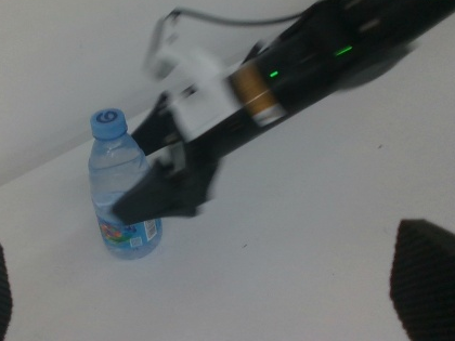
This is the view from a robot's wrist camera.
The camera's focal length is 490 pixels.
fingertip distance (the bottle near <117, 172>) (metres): 0.339
